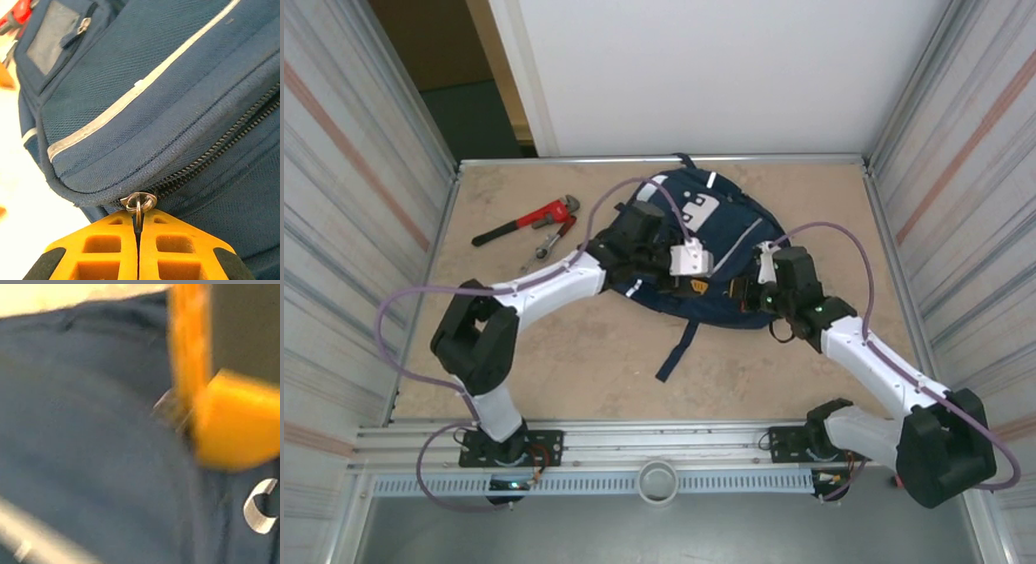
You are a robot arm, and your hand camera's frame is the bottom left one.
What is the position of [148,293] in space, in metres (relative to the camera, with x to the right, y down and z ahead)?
(0.006, -0.095, 0.357)

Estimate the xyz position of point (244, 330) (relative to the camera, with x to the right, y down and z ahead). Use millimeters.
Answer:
(21, -19, 100)

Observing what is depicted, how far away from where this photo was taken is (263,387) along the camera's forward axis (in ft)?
0.348

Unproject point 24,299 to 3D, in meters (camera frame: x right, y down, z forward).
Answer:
(-0.101, -0.108, 0.428)

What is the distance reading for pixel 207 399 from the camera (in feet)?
0.377

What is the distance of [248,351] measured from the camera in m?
0.102

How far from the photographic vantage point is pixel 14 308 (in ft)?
1.398

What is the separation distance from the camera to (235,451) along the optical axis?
133mm

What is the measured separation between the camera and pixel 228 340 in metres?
0.101

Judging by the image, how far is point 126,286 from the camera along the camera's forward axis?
390 mm

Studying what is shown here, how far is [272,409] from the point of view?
10.9 cm

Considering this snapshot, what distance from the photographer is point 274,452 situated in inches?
5.16
